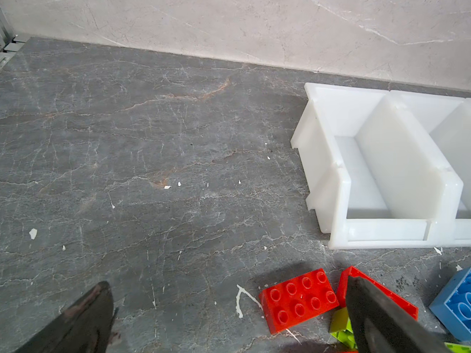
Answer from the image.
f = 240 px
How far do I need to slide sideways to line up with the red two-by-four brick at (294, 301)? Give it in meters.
0.055 m to the right.
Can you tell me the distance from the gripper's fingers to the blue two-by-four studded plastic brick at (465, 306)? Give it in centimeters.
27.1 cm.
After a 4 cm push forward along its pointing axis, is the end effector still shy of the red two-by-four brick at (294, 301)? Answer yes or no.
Yes.
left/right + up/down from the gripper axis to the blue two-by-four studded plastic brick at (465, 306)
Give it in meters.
0.223 m to the right, 0.130 m down.
